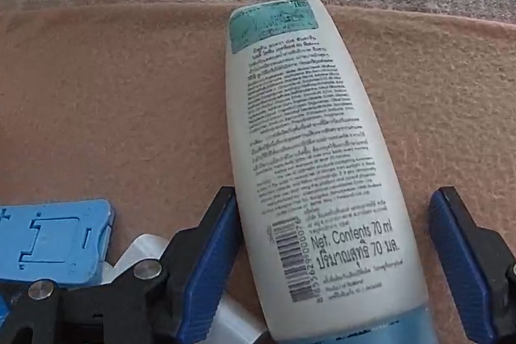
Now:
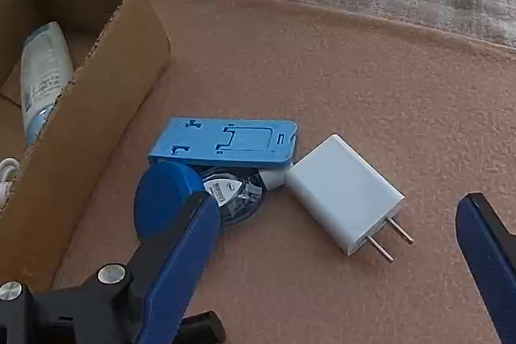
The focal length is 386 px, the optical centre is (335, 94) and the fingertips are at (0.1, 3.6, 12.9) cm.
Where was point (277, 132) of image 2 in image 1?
[84, 225]
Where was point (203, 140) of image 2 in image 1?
[9, 245]
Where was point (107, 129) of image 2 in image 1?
out of view
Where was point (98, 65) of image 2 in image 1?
out of view
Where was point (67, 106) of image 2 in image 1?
out of view
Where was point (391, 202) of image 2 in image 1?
out of view
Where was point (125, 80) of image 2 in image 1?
out of view
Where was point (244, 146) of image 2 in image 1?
[46, 255]
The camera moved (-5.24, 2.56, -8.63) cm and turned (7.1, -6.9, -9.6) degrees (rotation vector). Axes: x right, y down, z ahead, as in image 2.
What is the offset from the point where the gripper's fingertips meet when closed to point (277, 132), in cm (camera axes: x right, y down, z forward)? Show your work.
Match in image 1: (84, 225)
Lens distortion: too large to triangulate
Depth by eye ≈ 20.0 cm
Right of the camera = (x - centre x) × depth / focal length = (277 - 335) × 20.0 / 386 = -3.0 cm
Down from the camera = (y - centre y) × depth / focal length = (132 - 94) × 20.0 / 386 = 2.0 cm
Offset = (right, down, depth) - fingertips = (-3.0, 2.0, 20.0) - (0.1, 3.6, 12.9) = (-3.1, -1.6, 7.1) cm
Would closing now pinch that exact spot? no
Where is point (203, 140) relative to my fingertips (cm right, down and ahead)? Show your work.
Match in image 1: (9, 245)
Lens distortion: too large to triangulate
Depth by eye ≈ 19.3 cm
Right of the camera ≈ -6.9 cm
Down from the camera ≈ 2.4 cm
Offset = (right, down, depth) - fingertips = (-6.9, 2.4, 19.3) - (0.1, 3.6, 12.9) = (-7.0, -1.2, 6.4) cm
Would closing now pinch that exact spot? no
